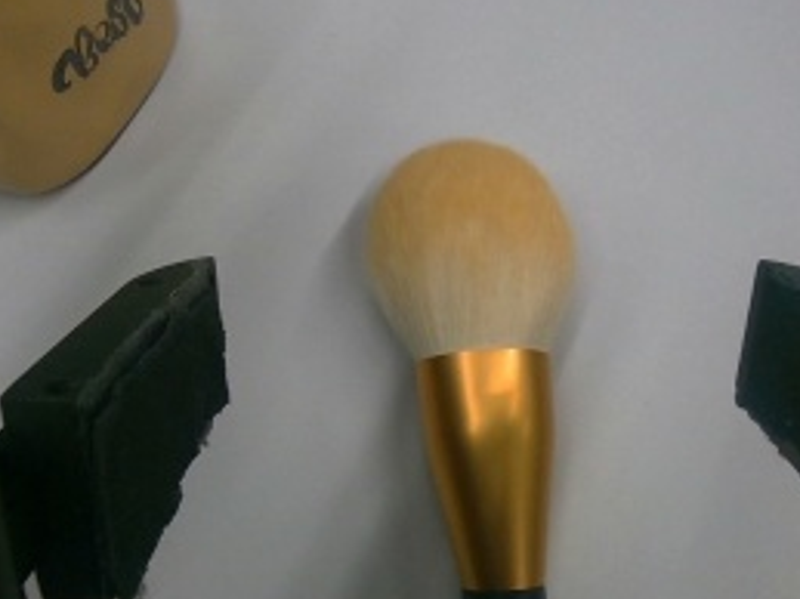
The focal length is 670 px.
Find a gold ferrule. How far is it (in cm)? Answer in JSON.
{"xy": [483, 387], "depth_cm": 13.6}
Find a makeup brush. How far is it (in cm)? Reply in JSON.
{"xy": [471, 239], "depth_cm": 13.8}
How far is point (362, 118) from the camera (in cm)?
18.9
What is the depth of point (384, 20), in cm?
20.3
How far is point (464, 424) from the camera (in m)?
0.13
